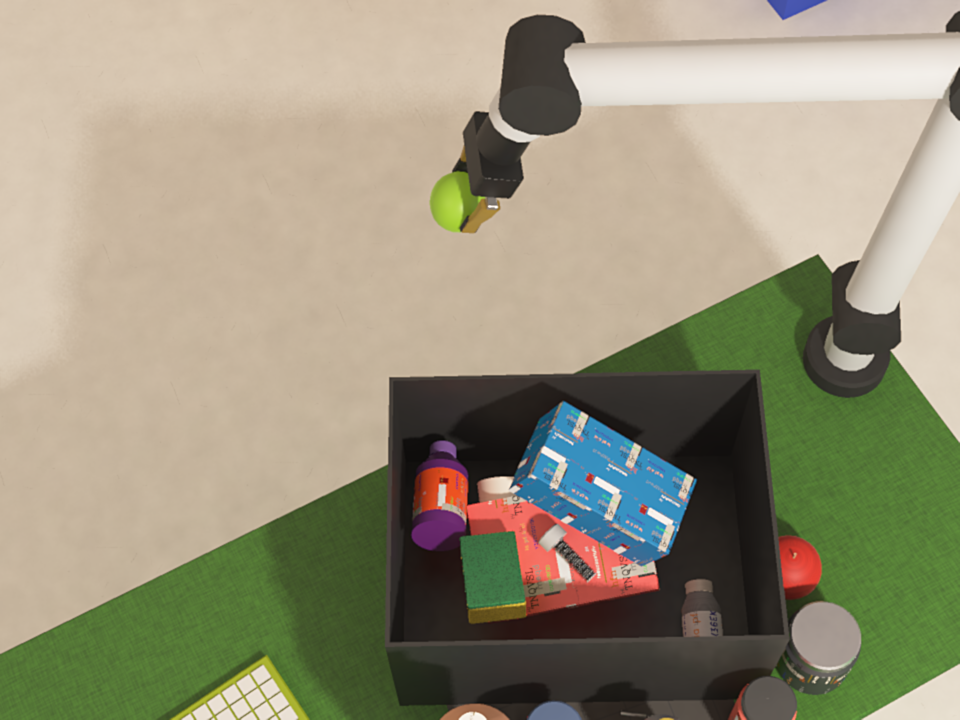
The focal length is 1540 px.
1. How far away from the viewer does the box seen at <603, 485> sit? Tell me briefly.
Estimated at 1.60 m.
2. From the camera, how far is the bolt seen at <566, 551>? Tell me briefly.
Approximately 1.66 m.
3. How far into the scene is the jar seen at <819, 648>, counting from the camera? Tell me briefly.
Roughly 1.65 m.
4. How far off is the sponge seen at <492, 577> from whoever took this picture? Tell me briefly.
It's about 1.63 m away.
